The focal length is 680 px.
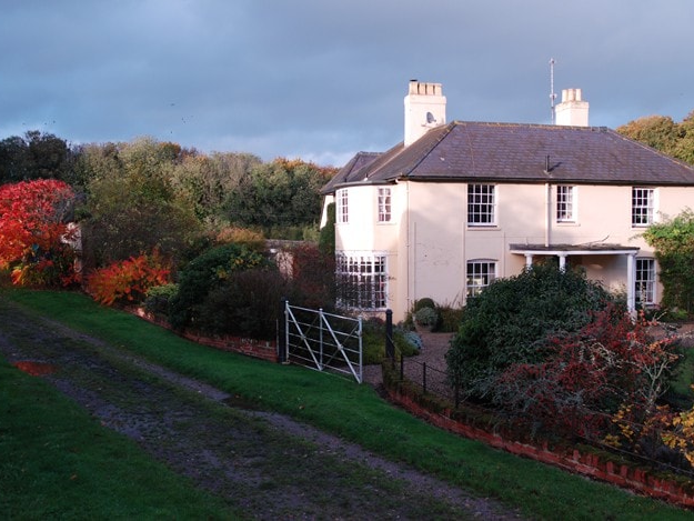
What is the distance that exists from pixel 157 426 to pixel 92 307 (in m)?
13.7

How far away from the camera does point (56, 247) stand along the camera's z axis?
25.7 m

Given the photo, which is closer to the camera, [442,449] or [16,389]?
[442,449]

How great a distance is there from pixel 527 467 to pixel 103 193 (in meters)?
25.4

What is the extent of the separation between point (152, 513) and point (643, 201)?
2442 cm

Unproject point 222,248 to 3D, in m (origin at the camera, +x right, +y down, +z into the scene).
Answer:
(-3.35, -0.33, 18.38)

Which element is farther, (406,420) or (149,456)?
(406,420)

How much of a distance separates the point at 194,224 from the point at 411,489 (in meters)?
23.2

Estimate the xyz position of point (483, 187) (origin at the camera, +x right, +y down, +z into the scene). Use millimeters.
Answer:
(4998, -2682, 24792)

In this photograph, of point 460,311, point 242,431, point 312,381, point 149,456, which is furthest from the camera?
point 460,311

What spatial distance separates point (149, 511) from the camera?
249 inches

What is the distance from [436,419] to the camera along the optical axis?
1045 centimetres

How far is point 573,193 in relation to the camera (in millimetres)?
25446

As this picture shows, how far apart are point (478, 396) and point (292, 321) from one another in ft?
18.6

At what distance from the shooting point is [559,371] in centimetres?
899

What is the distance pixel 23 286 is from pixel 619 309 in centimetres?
2255

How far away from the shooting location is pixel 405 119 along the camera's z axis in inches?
1117

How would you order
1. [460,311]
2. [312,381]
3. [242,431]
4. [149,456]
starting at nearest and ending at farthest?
[149,456]
[242,431]
[312,381]
[460,311]

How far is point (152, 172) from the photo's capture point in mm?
37465

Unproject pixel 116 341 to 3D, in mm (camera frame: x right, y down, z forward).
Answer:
(-5723, 2009, 16925)

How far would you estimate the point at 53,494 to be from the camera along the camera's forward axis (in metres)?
6.60

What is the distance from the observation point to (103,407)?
35.2ft
